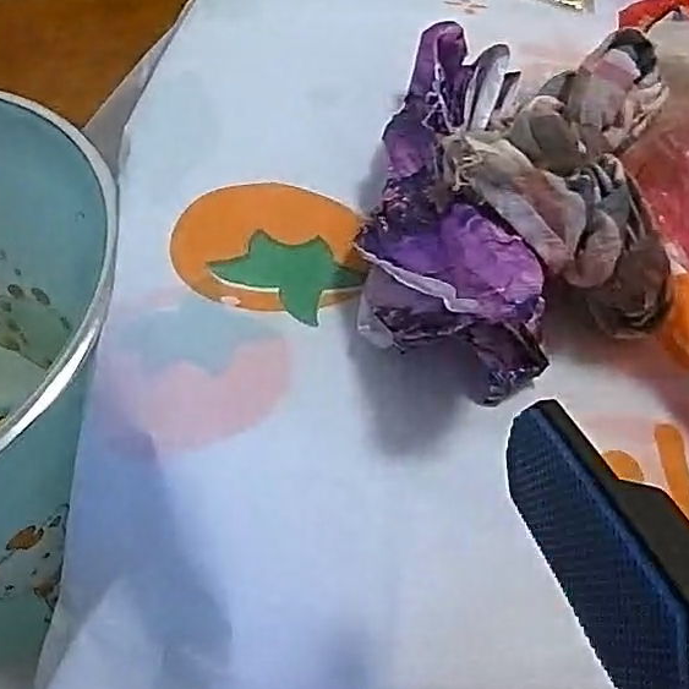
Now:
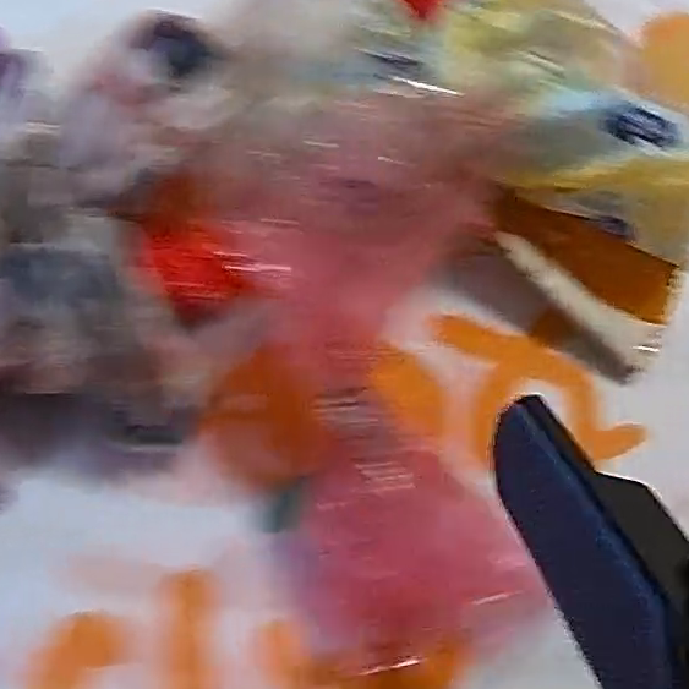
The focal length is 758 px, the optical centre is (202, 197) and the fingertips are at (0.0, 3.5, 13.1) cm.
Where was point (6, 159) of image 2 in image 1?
[540, 118]
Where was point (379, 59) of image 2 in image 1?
out of view
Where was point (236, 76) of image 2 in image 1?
[667, 81]
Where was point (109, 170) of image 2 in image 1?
[619, 131]
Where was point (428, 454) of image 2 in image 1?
out of view
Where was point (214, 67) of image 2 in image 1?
[655, 73]
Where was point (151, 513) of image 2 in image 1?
[631, 384]
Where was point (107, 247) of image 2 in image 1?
[629, 181]
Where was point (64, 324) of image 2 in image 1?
[613, 230]
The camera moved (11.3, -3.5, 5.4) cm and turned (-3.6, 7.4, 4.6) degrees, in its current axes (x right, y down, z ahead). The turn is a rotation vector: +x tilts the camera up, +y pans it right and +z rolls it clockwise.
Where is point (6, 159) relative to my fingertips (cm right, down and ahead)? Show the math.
In image 1: (540, 118)
Lens distortion: too large to triangulate
Depth ≈ 16.4 cm
Right of the camera = (x - centre x) × depth / focal length = (6 - 202) × 16.4 / 758 = -4.2 cm
Down from the camera = (y - centre y) × depth / focal length = (159 - 197) × 16.4 / 758 = -0.8 cm
Offset = (right, down, depth) - fingertips = (-4.2, -0.8, 16.4) - (0.0, 3.5, 13.1) = (-4.2, -4.3, 3.3) cm
Would the fingertips close on that exact spot? no
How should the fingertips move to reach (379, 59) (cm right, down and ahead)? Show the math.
In image 1: out of view, so can't triangulate
Depth ≈ 17.6 cm
Right of the camera ≈ 4.3 cm
Down from the camera ≈ -3.3 cm
Offset = (right, down, depth) - fingertips = (4.3, -3.3, 17.6) - (0.0, 3.5, 13.1) = (4.3, -6.8, 4.5) cm
Would the fingertips close on that exact spot? no
